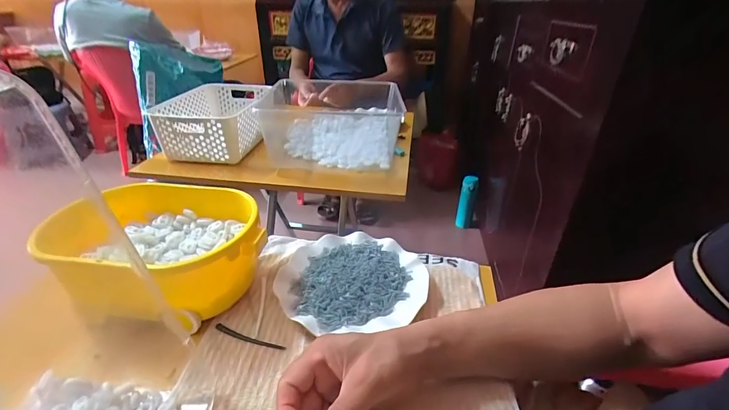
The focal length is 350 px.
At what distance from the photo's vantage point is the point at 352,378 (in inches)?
10.75

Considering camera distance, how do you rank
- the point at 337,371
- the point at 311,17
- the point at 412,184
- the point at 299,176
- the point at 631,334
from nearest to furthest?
1. the point at 337,371
2. the point at 631,334
3. the point at 299,176
4. the point at 311,17
5. the point at 412,184

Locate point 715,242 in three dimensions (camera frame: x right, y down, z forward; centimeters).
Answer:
(27.5, 2.9, 27.6)

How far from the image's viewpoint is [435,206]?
73.37 inches

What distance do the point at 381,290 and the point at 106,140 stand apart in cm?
245.7

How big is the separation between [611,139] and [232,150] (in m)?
0.70

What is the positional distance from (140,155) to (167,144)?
1.46 m

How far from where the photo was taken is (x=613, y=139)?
1.754 ft

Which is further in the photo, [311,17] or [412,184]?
[412,184]

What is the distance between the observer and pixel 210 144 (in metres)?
0.76

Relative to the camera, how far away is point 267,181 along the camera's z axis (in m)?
0.72

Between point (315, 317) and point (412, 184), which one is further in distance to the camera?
point (412, 184)

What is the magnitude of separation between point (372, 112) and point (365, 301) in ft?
2.68

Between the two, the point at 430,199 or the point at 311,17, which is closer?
the point at 311,17

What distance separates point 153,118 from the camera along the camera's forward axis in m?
0.74

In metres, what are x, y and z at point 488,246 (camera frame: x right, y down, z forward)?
(0.350, 0.117, 0.994)

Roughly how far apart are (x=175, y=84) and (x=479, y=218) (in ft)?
4.36

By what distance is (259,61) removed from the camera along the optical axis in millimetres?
1786

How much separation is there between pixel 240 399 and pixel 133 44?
1.41 metres

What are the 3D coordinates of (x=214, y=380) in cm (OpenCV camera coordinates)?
(-14.5, 17.0, 34.1)

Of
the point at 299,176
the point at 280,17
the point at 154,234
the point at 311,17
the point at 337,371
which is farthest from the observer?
the point at 280,17

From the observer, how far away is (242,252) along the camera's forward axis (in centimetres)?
38.9

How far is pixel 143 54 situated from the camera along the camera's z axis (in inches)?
51.83
